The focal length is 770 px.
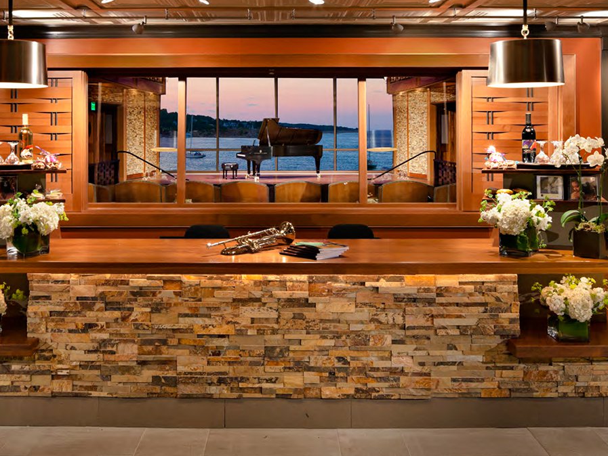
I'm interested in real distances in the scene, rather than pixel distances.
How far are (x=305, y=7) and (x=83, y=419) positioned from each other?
14.2 feet

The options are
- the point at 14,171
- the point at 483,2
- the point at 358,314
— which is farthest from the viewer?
the point at 483,2

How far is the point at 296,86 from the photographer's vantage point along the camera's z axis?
1650 cm

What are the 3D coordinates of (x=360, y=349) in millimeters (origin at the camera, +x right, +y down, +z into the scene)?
(336, 719, 4572)

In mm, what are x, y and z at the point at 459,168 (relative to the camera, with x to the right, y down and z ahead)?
(1672, -644, 8347)

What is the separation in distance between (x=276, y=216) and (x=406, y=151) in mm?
7869

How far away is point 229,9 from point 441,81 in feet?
15.3

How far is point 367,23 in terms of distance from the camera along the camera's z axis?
8.00 m

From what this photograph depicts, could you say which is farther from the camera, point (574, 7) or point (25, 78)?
point (574, 7)

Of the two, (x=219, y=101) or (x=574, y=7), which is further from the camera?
(x=219, y=101)

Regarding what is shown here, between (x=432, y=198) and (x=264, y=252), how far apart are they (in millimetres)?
5166

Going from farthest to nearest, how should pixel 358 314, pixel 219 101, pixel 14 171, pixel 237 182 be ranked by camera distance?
pixel 219 101 > pixel 237 182 > pixel 14 171 > pixel 358 314

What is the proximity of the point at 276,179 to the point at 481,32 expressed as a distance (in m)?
4.59

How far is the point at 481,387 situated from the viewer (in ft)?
15.2

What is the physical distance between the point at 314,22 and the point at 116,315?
4.50 metres

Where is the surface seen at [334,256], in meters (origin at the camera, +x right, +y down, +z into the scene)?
(0.18, 0.17, 4.48)

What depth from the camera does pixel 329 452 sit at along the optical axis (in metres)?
4.24

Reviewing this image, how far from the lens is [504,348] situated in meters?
4.60

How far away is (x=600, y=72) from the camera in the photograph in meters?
8.18

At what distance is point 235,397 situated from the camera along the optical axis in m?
4.59

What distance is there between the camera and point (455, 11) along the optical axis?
751cm

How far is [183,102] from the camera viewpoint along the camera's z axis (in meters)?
8.44

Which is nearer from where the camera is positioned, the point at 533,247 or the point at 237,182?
the point at 533,247
